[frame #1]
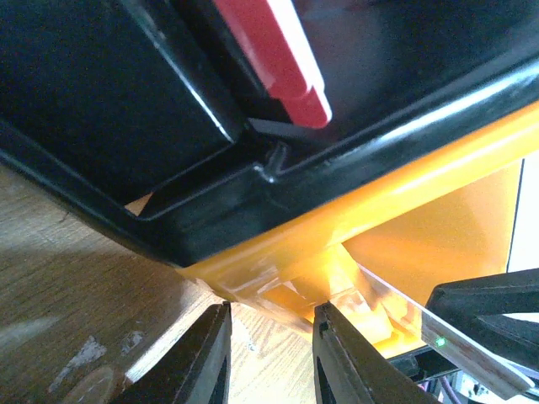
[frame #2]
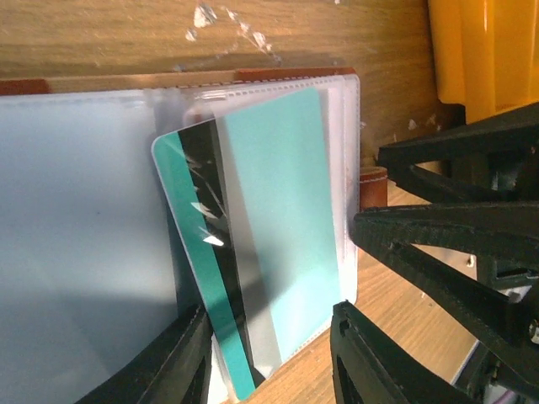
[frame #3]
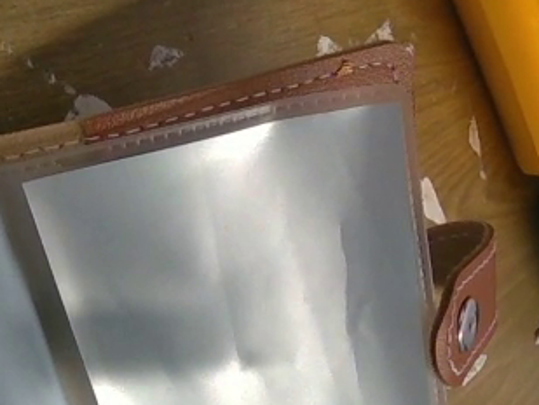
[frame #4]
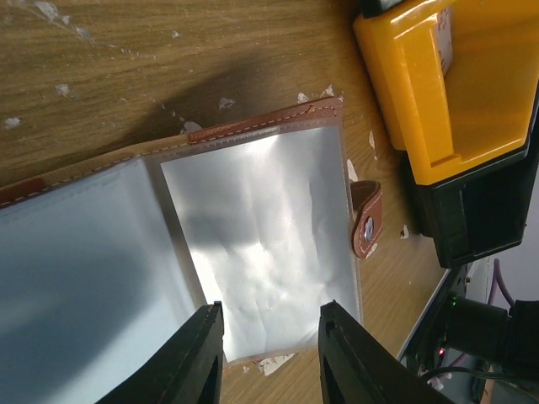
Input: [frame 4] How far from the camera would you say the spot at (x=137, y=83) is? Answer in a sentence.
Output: Its depth is about 4 inches.
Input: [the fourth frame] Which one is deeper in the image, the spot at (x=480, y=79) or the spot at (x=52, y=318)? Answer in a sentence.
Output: The spot at (x=480, y=79) lies farther out.
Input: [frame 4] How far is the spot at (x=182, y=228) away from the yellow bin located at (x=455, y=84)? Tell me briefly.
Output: roughly 10 inches
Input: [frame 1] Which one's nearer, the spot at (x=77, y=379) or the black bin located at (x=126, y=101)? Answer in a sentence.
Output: That would be the black bin located at (x=126, y=101).
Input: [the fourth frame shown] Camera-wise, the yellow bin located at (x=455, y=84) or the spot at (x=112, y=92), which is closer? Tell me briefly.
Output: Should be the spot at (x=112, y=92).
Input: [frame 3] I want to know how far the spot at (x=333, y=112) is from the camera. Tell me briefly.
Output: Looks like 4 inches.
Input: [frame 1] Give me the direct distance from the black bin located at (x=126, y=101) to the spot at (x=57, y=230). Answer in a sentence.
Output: I get 2 inches.
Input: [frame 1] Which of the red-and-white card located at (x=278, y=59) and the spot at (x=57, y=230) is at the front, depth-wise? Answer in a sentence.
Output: The closer one is the red-and-white card located at (x=278, y=59).
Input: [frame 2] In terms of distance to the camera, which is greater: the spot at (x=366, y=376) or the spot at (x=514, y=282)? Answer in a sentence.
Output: The spot at (x=514, y=282) is the more distant one.
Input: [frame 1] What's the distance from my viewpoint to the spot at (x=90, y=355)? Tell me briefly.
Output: About 3 inches.
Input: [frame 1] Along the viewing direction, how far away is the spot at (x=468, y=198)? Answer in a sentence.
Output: I'd say 6 inches.
